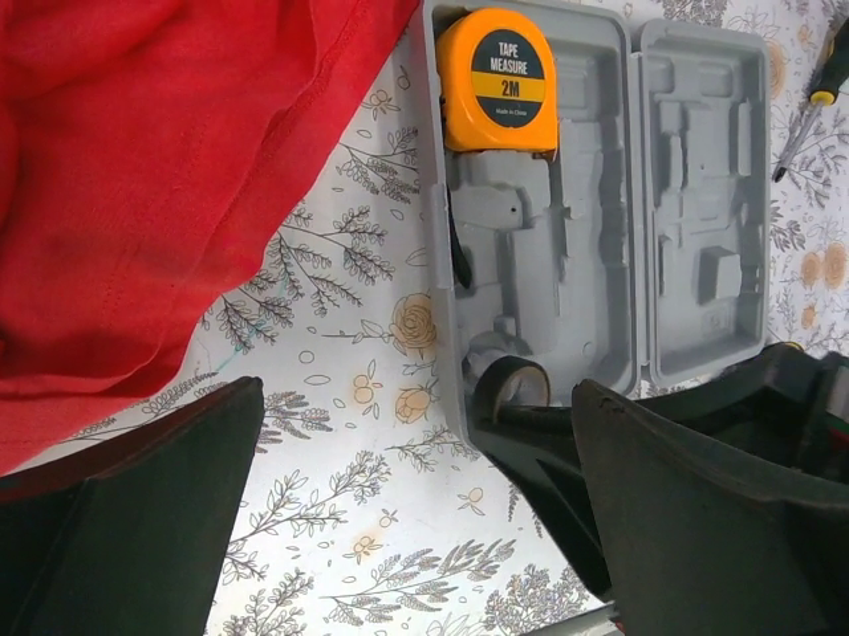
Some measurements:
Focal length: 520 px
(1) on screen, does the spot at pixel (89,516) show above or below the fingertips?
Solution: below
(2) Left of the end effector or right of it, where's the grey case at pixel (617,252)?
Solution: right
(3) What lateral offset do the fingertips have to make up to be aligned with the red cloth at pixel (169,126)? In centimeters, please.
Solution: 7.4 cm to the left
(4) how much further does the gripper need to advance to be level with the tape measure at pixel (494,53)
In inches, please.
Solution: 5.7 in
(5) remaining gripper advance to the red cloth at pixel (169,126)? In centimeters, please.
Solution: 6.4 cm
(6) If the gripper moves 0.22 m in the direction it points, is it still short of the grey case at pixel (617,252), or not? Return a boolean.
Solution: false
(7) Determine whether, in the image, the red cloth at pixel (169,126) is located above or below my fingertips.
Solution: above
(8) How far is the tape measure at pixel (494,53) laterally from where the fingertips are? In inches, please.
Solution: 1.3 in to the right
